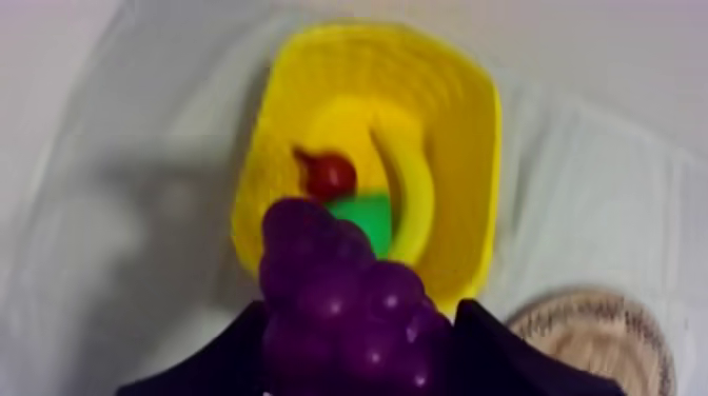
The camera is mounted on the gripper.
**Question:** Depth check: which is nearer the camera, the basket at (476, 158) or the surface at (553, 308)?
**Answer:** The basket at (476, 158).

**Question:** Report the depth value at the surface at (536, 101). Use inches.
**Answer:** Roughly 18.5 inches.

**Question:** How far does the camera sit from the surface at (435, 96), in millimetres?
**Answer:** Roughly 393 millimetres.

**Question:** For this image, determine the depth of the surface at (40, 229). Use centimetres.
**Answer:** Roughly 37.7 centimetres.

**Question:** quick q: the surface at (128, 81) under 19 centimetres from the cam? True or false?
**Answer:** False.

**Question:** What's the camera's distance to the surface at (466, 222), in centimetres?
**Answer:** Roughly 33.5 centimetres.

